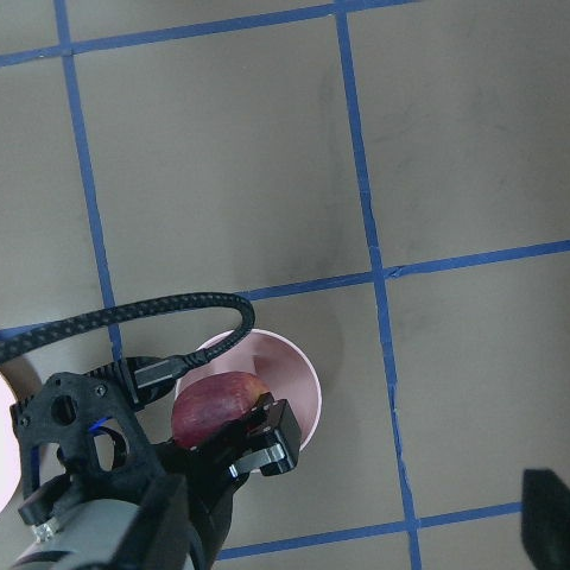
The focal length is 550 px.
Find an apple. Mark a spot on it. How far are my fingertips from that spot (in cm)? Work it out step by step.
Where the fingertips would meet: pixel (351, 485), depth ≈ 16.0 cm
Apple: pixel (219, 398), depth ≈ 37.5 cm
Ahead = object depth - fingertip depth = 37.5 - 16.0 = 21.5 cm
Right of the fingertips ≈ -7.3 cm
Down from the fingertips ≈ 1.8 cm
Distance = √(ahead² + right² + down²) = √(21.5² + (-7.3)² + 1.8²) = 22.8 cm
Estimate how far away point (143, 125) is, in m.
0.487
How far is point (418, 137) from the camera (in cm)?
49.4
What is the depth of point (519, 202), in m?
0.501
